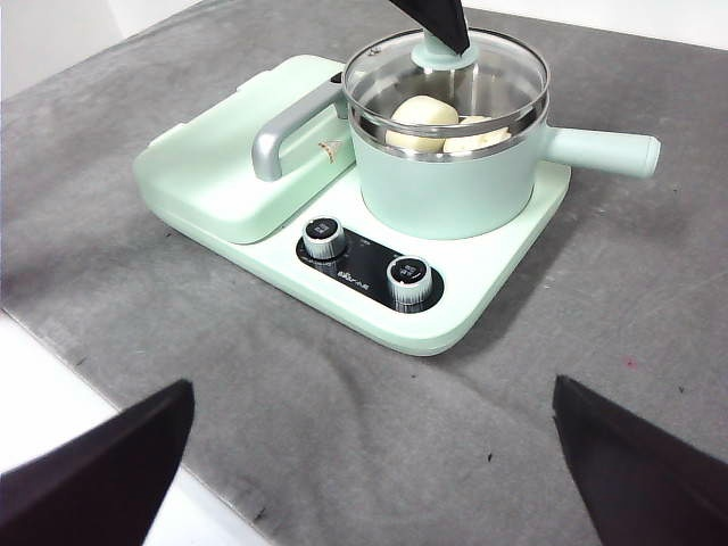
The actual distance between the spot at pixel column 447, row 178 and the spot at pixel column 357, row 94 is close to 0.111 m.
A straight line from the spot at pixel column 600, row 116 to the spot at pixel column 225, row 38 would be 0.610 m long.
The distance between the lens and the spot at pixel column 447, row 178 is 0.371 m.
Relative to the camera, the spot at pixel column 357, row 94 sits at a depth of 0.417 m.
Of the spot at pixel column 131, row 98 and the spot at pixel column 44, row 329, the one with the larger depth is the spot at pixel column 131, row 98.
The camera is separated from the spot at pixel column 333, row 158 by 0.472 m.
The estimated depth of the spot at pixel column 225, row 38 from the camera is 0.861 m.
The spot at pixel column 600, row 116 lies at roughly 0.602 m from the camera.
